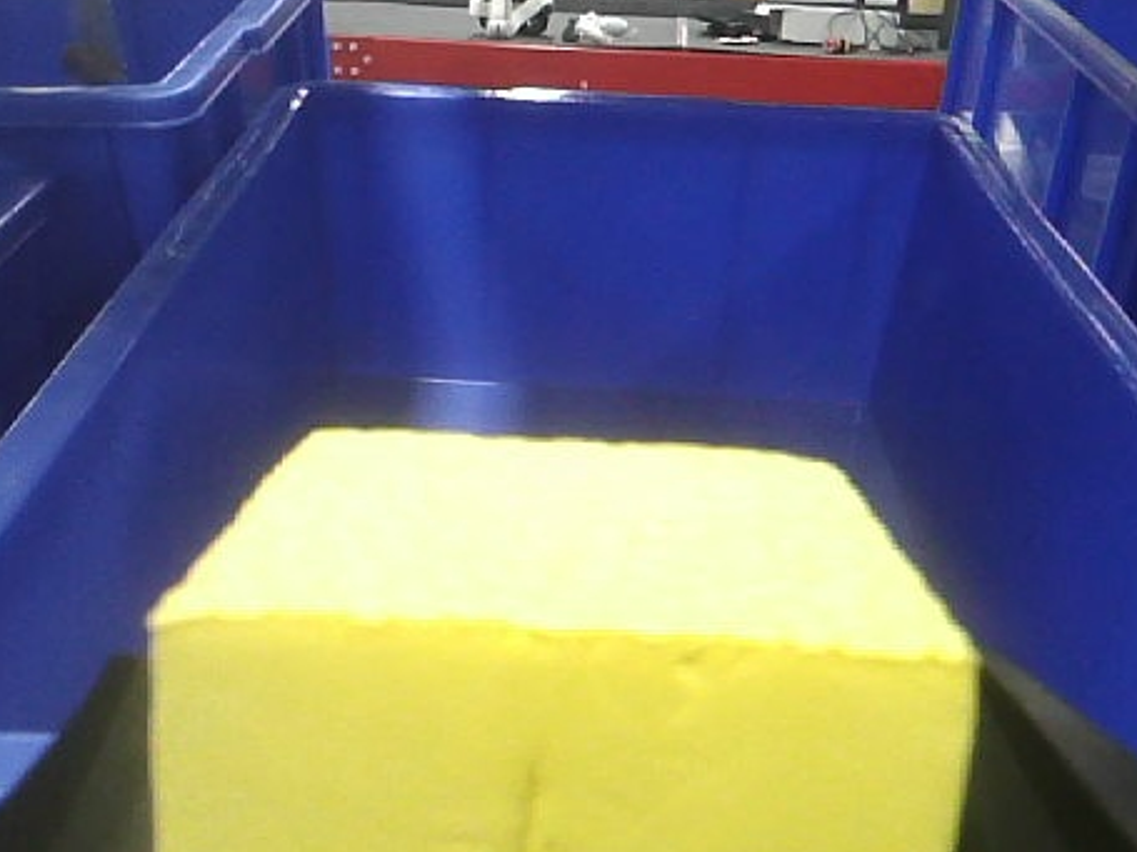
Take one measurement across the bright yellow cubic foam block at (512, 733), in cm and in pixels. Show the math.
Real span ≈ 5.2 cm
Edge pixels: (148, 733), (973, 733)
Apparent span = 973 - 148 = 825 px
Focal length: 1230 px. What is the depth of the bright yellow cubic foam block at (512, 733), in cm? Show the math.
Depth = focal length × real span / apparent span = 1230 × 5.2 / 825 = 7.8 cm
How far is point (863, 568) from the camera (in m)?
0.087
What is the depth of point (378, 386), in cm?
69.1
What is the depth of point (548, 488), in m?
0.096
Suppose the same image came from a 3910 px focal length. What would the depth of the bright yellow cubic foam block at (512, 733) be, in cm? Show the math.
Depth = focal length × real span / apparent span = 3910 × 5.2 / 825 = 24.6 cm
